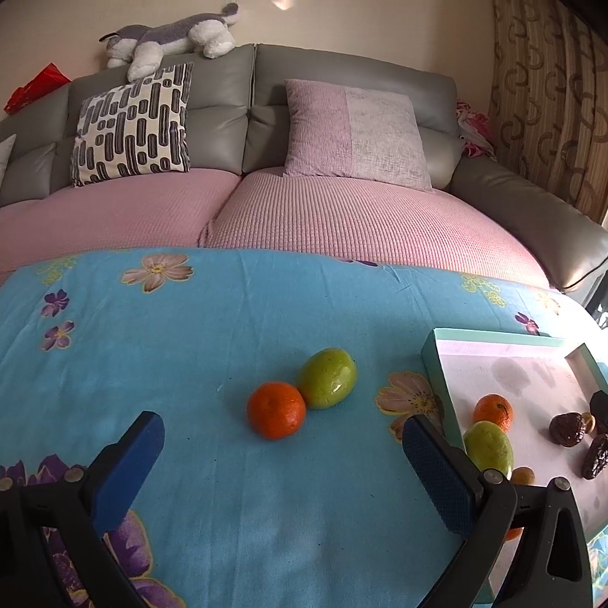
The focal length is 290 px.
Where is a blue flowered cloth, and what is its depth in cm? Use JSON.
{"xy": [323, 516], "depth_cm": 14.9}
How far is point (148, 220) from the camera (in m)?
0.447
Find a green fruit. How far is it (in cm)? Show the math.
Pixel: (326, 379)
Endpoints: (314, 354), (339, 400)
Span in the image = √((339 - 314)² + (400 - 354)²) = 52 px
Real span ≈ 3.8 cm
Distance = focal length · real span / span in the image = 290 · 3.8 / 52 = 21.2 cm
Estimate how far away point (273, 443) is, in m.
0.185
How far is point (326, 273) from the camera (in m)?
0.327
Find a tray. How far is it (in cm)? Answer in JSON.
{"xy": [516, 364], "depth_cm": 24.0}
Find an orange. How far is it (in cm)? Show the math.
Pixel: (277, 410)
Endpoints: (249, 422), (301, 396)
Span in the image = √((301 - 249)² + (422 - 396)²) = 58 px
Real span ≈ 3.8 cm
Distance = focal length · real span / span in the image = 290 · 3.8 / 58 = 19.0 cm
